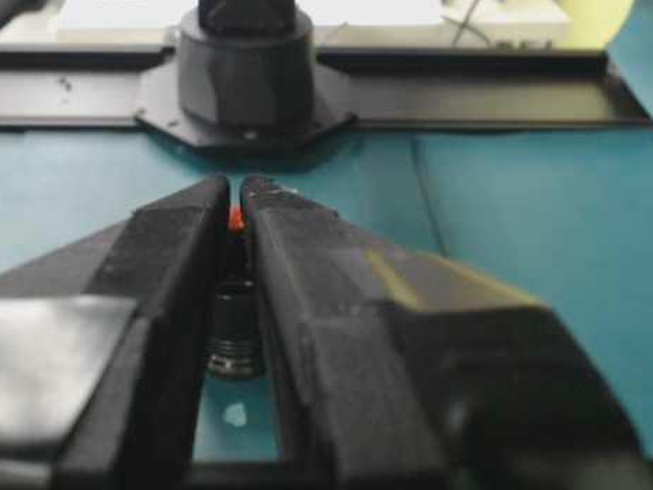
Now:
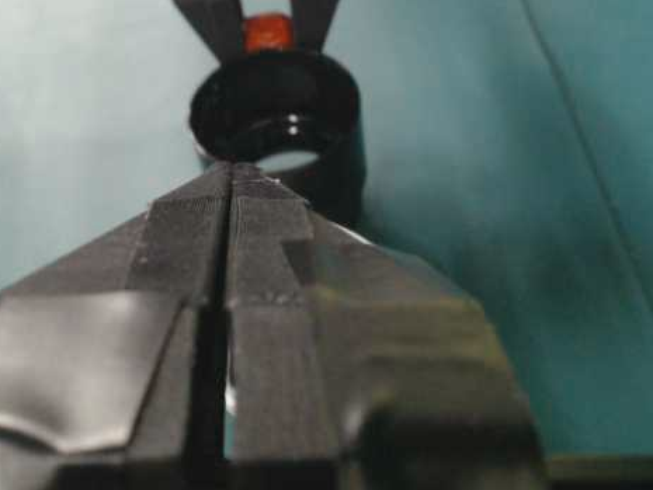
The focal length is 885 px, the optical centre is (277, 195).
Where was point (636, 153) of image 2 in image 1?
out of view
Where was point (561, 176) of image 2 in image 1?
out of view
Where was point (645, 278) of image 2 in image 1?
out of view
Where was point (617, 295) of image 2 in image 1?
out of view
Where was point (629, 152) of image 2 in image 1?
out of view
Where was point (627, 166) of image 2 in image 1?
out of view
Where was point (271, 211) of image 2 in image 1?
on the gripper
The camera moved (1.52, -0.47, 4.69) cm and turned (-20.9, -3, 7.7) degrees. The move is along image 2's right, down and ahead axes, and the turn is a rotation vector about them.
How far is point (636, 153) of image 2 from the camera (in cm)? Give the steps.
In image 1: out of view, so can't triangulate
Depth ≈ 42.1 cm
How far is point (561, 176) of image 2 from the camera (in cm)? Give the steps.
In image 1: out of view, so can't triangulate
Depth ≈ 41.7 cm
